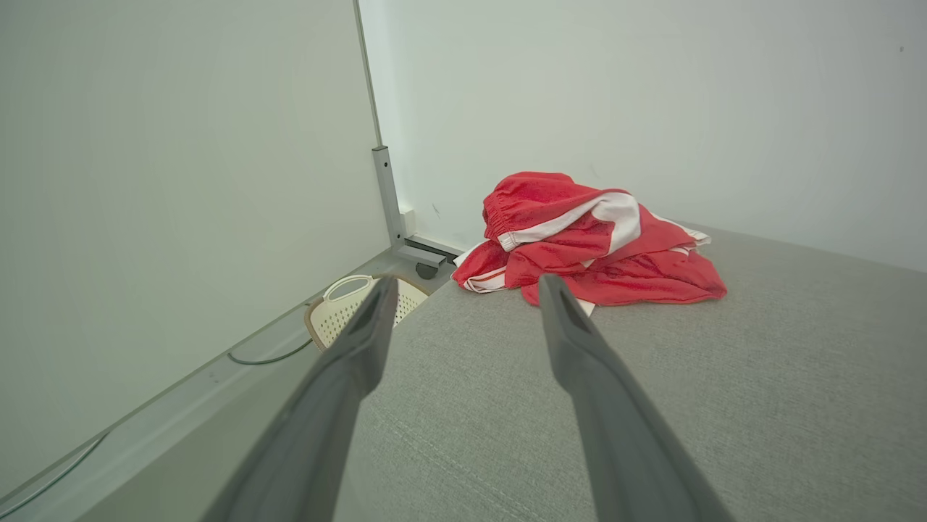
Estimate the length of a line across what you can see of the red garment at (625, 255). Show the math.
Physical span ≈ 24.8 cm
Opposite edges: (487, 225), (720, 277)
Span in the image = √((720 − 487)² + (277 − 225)²) = 239 px
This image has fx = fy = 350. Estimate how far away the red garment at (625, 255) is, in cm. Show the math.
Depth = focal length × physical span ÷ span in the image = 350 × 24.8 ÷ 239 = 36.3 cm
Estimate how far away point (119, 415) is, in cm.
60.4
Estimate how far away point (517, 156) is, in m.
0.814
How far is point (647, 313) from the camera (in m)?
0.344
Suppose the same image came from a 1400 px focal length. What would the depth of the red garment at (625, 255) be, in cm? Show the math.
Depth = focal length × physical span ÷ span in the image = 1400 × 24.8 ÷ 239 = 145.3 cm
